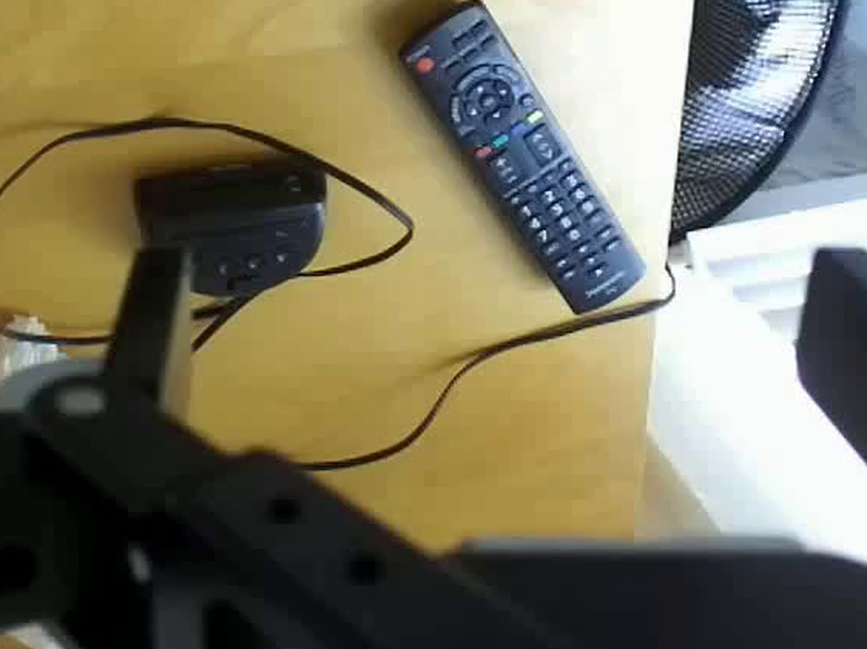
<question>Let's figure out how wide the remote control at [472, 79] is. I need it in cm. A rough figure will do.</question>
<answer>About 5 centimeters.</answer>
